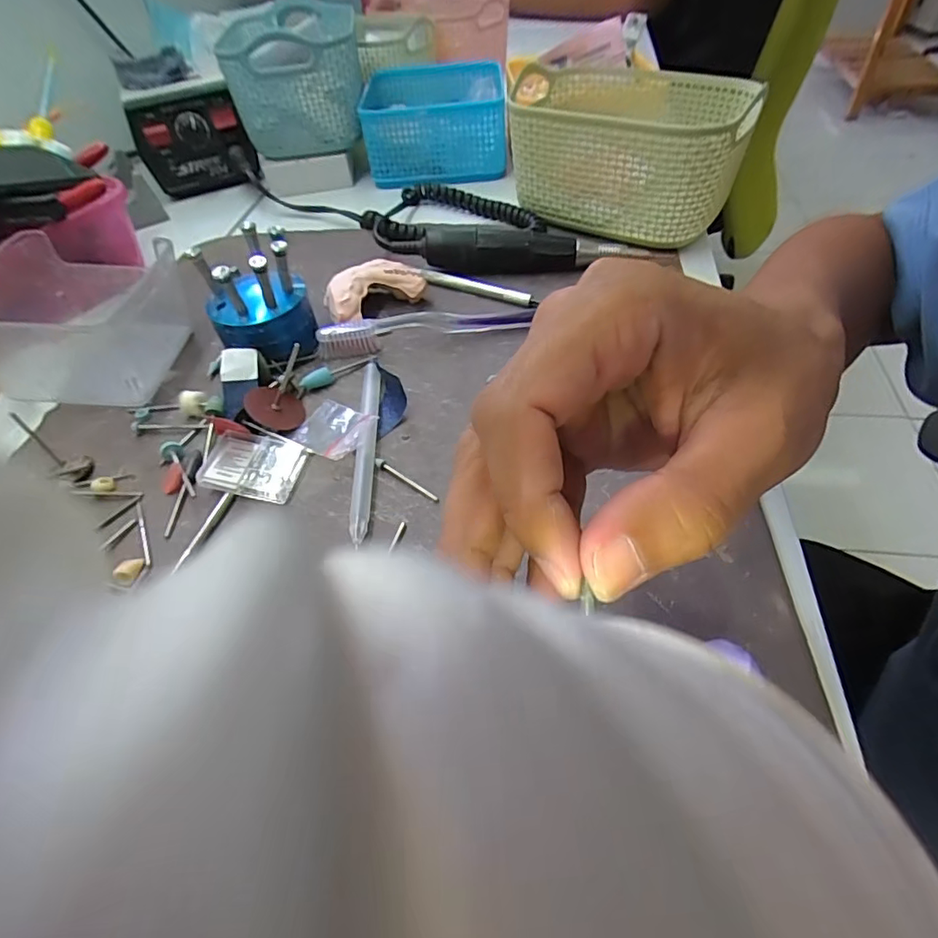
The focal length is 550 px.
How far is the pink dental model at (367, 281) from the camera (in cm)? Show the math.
Endpoints: (324, 303), (419, 273)
Physical size ≈ 6.6 cm
Size in the image = sqrt((419 - 324)^2 + (303 - 273)^2) = 100 px
Depth = focal length * physical size / size in the image = 550 * 6.6 / 100 = 36.3 cm
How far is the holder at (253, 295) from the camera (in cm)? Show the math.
Endpoints: (245, 227), (303, 360)
Physical size ≈ 8.6 cm
Size in the image = sqrt((303 - 245)^2 + (360 - 227)^2) = 145 px
Depth = focal length * physical size / size in the image = 550 * 8.6 / 145 = 32.6 cm
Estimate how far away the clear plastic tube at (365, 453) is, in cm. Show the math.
Endpoints: (374, 362), (357, 545)
Physical size ≈ 9.5 cm
Size in the image = sqrt((374 - 357)^2 + (545 - 362)^2) = 184 px
Depth = focal length * physical size / size in the image = 550 * 9.5 / 184 = 28.4 cm
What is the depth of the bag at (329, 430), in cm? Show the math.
Endpoints: (292, 437), (377, 419)
Physical size ≈ 4.6 cm
Size in the image = sqrt((377 - 292)^2 + (437 - 419)^2) = 87 px
Depth = focal length * physical size / size in the image = 550 * 4.6 / 87 = 29.1 cm
